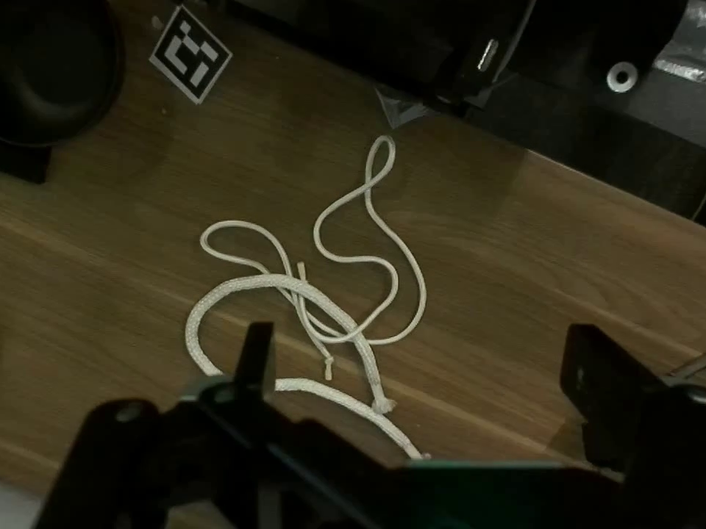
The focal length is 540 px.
Prompt: Depth estimate for the spot at pixel <381, 103>, please.
Response: About 0.532 metres.

Prompt: Quick one: depth of the spot at pixel <410, 220>?
Response: Approximately 0.565 metres.

Prompt: Along the viewing direction, how far away is the spot at pixel <13, 194>?
Response: Roughly 0.562 metres from the viewpoint.

Prompt: I'd like the distance from the camera to the spot at pixel <184, 54>.
Response: It's roughly 0.523 metres from the lens.

Prompt: Could you work out the distance between the spot at pixel <160, 112> and the spot at pixel <49, 211>?
Response: It's about 0.169 metres.

Prompt: Depth reading at the spot at pixel <49, 211>?
Response: The depth is 0.568 metres.

Prompt: How far is the spot at pixel <160, 112> from where the picture was taken?
Response: Roughly 0.538 metres.

